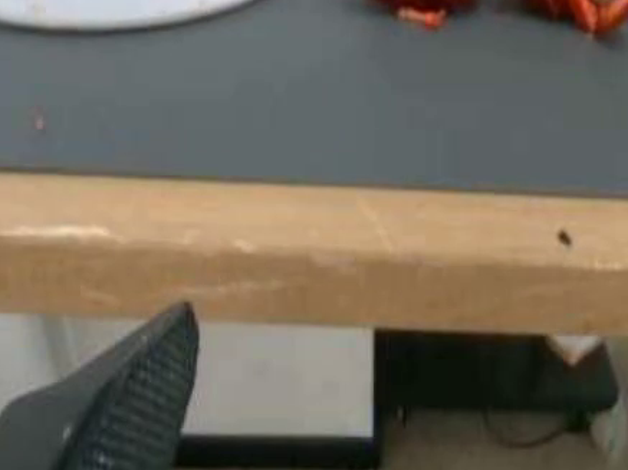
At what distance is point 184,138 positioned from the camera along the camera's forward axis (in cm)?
26.3

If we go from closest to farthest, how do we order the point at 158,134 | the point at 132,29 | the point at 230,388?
the point at 158,134, the point at 132,29, the point at 230,388

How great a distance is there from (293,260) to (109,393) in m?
0.122

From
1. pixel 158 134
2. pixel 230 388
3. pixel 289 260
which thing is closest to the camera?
pixel 289 260

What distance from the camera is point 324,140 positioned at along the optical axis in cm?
26.1

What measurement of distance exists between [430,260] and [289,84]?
109 millimetres

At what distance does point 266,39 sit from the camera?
1.086ft

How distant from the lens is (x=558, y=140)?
0.258m

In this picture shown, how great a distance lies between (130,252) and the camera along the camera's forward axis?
21.9 cm

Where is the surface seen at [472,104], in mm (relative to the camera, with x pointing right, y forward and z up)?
(65, 281, 40)

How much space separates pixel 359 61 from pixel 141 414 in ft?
0.752

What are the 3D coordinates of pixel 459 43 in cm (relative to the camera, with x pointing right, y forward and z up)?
(7.0, 32.9, 6.8)

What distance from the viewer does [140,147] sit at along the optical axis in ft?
0.847

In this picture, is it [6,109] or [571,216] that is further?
[6,109]

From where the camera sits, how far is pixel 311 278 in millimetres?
216

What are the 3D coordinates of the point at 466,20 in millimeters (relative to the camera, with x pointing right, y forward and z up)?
(79, 351, 82)

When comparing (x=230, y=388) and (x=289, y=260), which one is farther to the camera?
(x=230, y=388)

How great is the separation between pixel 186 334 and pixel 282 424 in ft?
3.464

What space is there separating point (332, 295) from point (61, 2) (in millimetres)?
182

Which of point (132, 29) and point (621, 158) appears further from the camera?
point (132, 29)

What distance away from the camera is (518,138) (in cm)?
26.0

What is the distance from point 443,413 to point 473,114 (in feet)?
3.288

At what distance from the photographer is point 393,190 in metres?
0.237
